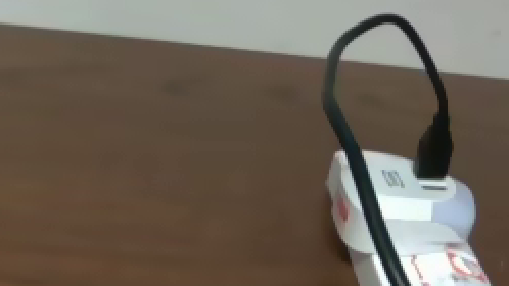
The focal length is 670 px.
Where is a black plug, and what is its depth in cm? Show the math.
Location: (438, 139)
Edge pixels: (434, 117), (434, 178)
Span in pixels = 178 - 117 = 61 px
True span ≈ 3.3 cm
Distance from the camera = focal length * true span / span in pixels = 670 * 3.3 / 61 = 36.2 cm
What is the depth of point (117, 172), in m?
0.423
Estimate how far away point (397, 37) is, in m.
0.614
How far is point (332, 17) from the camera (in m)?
0.601
